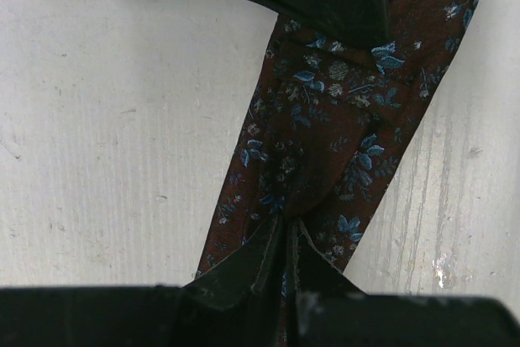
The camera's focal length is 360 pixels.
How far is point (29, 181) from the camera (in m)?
0.163
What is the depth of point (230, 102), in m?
0.148
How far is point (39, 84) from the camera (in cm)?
15.4
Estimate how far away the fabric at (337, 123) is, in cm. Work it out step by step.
Actual size ~ 6.2 cm
Opposite edges: (257, 86), (403, 153)
Size in pixels = sqrt((403 - 257)**2 + (153 - 86)**2) = 161 px
Depth = focal length * actual size / size in pixels = 360 * 6.2 / 161 = 13.9 cm
